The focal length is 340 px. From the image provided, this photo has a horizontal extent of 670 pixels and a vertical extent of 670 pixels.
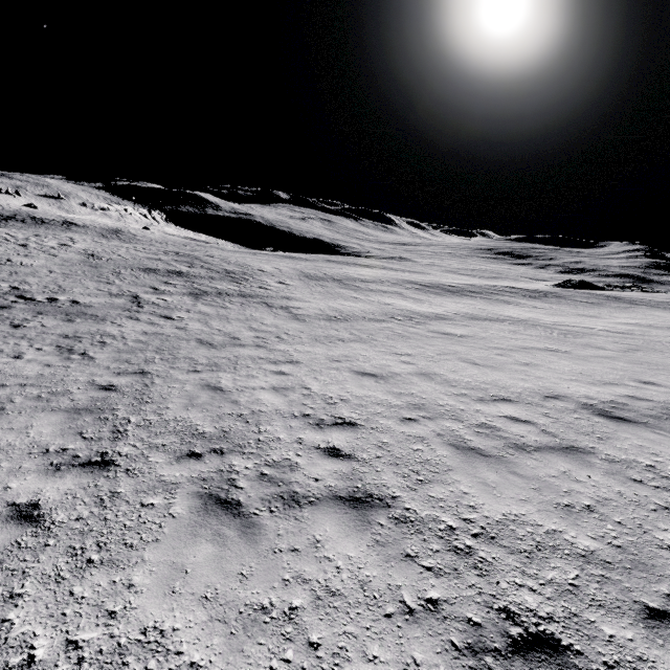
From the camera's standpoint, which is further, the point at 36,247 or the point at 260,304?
the point at 36,247

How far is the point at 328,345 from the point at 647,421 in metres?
8.91

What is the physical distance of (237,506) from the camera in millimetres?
4363

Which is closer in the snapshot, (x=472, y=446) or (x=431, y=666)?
(x=431, y=666)

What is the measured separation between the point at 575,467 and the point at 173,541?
19.6 feet

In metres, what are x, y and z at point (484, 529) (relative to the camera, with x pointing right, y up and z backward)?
(1.83, -2.39, -4.12)

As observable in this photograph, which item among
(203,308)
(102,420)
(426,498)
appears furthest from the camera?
(203,308)

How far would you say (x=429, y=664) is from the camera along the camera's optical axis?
2711 millimetres

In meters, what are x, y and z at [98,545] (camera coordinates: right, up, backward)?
(-2.62, -2.34, -3.71)

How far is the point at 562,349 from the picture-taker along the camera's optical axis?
45.2 ft

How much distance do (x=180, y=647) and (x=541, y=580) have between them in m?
3.49

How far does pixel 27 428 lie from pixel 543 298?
4014cm

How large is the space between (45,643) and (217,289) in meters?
20.9

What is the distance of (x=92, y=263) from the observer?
24.6 meters

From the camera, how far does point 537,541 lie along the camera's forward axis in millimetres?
3957

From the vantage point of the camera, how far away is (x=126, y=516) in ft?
13.6

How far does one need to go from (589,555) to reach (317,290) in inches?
931

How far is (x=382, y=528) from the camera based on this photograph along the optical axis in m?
4.07

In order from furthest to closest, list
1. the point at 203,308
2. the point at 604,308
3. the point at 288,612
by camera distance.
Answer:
1. the point at 604,308
2. the point at 203,308
3. the point at 288,612

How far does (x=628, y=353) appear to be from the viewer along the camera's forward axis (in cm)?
1353

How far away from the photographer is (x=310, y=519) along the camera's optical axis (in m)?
4.17

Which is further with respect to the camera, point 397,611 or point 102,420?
point 102,420

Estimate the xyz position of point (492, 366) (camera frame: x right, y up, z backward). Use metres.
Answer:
(5.08, -1.03, -10.80)
